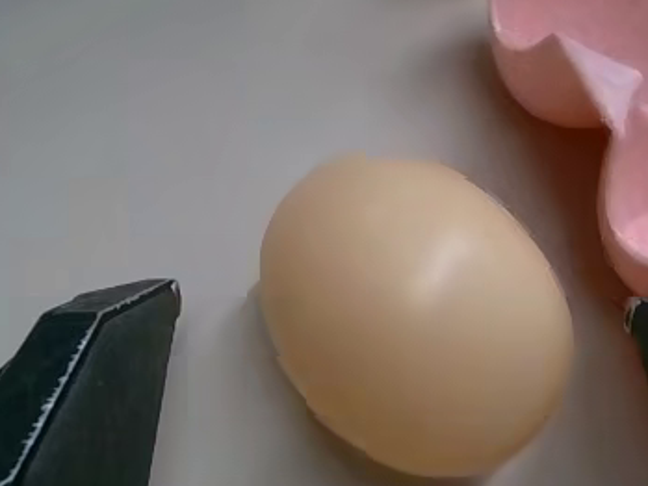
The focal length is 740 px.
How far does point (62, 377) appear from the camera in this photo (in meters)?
0.07

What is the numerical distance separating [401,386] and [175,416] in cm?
3.4

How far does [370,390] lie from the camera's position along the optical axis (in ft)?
0.29

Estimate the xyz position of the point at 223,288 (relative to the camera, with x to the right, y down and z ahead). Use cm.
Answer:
(-1.5, 0.7, 11.3)

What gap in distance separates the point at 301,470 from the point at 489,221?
1.67 inches

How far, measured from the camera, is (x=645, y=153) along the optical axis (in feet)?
0.41

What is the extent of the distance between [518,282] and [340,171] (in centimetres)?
2.8

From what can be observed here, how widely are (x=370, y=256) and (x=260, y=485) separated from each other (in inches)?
1.36

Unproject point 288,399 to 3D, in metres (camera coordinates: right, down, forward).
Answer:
(-0.005, 0.023, 0.106)

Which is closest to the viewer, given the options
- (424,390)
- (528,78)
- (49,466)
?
(49,466)

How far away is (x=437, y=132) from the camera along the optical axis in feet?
0.45

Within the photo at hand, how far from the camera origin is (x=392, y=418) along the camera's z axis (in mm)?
87

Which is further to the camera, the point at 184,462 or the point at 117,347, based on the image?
the point at 184,462

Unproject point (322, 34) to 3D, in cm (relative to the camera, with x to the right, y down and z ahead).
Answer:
(0.0, -4.1, 14.6)

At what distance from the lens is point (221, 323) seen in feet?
0.36

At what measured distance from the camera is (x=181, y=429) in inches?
3.94

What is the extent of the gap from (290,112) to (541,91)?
0.04m

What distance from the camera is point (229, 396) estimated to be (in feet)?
0.34

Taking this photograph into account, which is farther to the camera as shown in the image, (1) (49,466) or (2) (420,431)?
(2) (420,431)

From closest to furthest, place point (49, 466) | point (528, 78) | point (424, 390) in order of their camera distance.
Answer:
point (49, 466) → point (424, 390) → point (528, 78)

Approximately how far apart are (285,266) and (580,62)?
57mm

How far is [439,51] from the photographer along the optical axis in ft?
0.49
